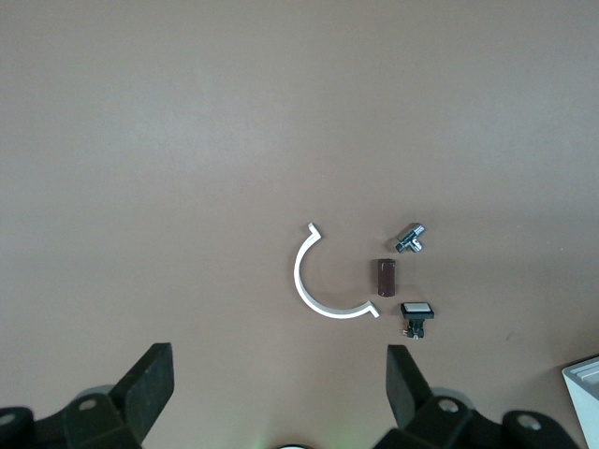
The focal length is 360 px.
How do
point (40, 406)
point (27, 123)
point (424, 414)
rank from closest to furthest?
point (424, 414), point (27, 123), point (40, 406)

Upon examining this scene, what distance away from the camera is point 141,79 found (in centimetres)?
60.5

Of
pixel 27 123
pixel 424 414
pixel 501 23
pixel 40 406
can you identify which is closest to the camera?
pixel 424 414

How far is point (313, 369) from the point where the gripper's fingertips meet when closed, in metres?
0.554

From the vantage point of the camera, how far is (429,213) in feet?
2.033

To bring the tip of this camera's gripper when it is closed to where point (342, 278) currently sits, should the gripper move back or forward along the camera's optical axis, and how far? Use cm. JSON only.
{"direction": "forward", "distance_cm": 48.2}

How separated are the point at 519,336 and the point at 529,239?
178mm

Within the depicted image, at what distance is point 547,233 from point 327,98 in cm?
43.9

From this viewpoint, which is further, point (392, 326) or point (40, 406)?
point (40, 406)

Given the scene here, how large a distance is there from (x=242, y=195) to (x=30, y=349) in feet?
1.717

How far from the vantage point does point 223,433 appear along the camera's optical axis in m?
0.714

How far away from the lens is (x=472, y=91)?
0.582m

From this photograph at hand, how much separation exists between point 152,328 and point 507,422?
690 mm

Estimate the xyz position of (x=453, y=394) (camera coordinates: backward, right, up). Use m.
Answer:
(-0.675, 0.283, -0.311)

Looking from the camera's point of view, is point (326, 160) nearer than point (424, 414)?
No

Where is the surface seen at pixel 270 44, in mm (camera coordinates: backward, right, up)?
(-585, -51, 299)

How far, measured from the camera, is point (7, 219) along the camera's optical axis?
0.658m

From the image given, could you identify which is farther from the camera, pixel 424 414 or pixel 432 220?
pixel 432 220

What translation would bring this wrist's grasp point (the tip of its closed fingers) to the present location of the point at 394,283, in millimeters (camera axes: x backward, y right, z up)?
(-459, 169, -33)

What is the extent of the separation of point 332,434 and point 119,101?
28.56 inches

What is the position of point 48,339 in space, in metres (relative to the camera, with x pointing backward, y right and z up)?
(-0.696, -0.493, -0.214)

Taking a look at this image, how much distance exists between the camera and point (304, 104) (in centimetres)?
59.9

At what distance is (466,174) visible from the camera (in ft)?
1.987

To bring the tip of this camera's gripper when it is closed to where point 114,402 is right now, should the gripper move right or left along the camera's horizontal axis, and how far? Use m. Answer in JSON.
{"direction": "left", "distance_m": 0.048}

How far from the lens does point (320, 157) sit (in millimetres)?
613

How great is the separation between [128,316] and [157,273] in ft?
0.348

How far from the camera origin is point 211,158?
24.47 inches
